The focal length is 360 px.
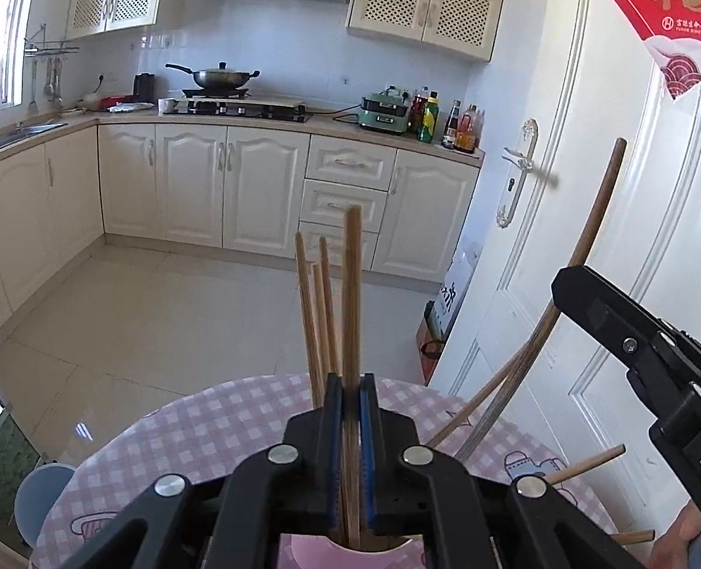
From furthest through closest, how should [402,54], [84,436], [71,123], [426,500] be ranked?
1. [402,54]
2. [71,123]
3. [84,436]
4. [426,500]

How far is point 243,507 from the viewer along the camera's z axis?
0.059 metres

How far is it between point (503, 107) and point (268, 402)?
63.25 inches

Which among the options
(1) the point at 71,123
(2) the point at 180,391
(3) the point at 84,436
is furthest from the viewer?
(1) the point at 71,123

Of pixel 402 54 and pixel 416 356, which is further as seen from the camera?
pixel 402 54

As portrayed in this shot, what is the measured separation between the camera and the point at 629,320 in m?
0.093

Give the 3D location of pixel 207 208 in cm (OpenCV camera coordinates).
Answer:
(-73.8, -39.9, 176.6)

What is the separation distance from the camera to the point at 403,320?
1.725m

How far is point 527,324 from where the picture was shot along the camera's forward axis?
25.66 inches

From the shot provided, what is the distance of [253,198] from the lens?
1738 mm

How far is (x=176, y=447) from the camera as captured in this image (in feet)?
0.948

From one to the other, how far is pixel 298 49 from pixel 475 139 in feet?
3.693

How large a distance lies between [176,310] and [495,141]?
5.362 feet

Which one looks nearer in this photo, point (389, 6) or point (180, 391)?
point (180, 391)

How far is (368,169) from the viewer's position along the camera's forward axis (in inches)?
65.03

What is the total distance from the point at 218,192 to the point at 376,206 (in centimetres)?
79.8

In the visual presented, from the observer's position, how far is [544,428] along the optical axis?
0.544m

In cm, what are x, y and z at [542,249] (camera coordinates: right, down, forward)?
(36.9, -7.0, 63.4)

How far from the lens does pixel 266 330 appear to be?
4.953 ft

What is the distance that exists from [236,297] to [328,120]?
1026 millimetres

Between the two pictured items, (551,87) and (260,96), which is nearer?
(551,87)

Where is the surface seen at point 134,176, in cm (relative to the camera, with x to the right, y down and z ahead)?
(-115.8, -58.6, 165.6)

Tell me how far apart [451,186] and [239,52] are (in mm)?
1465
